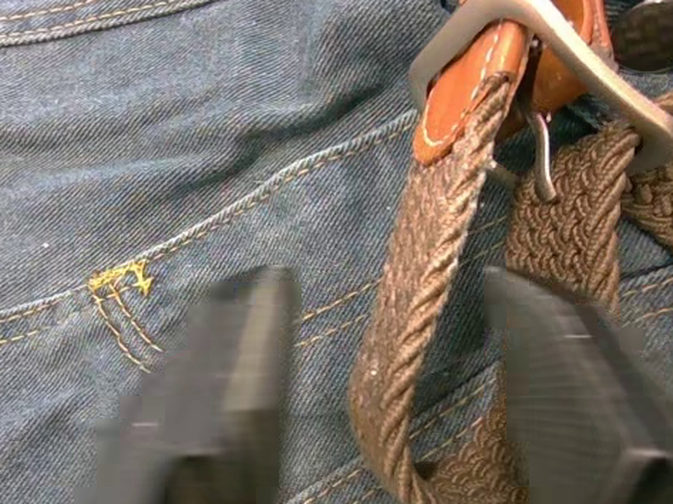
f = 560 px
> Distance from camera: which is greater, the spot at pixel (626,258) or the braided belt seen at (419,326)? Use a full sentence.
Comparing the braided belt seen at (419,326) and the spot at pixel (626,258), the more distant object is the spot at pixel (626,258).
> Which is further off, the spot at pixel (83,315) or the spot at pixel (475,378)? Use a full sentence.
Of the spot at pixel (83,315) and the spot at pixel (475,378), the more distant from the viewpoint is the spot at pixel (83,315).
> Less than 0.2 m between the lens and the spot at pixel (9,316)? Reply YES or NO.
YES
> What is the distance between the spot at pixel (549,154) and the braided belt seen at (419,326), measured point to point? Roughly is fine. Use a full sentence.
Going straight from the spot at pixel (549,154) to the braided belt seen at (419,326) covers 0.05 m.
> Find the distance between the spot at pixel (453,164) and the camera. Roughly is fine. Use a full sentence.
The camera sees the spot at pixel (453,164) at a depth of 0.09 m.
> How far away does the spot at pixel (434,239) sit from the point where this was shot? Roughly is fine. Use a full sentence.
In this image, the depth of the spot at pixel (434,239) is roughly 0.08 m.
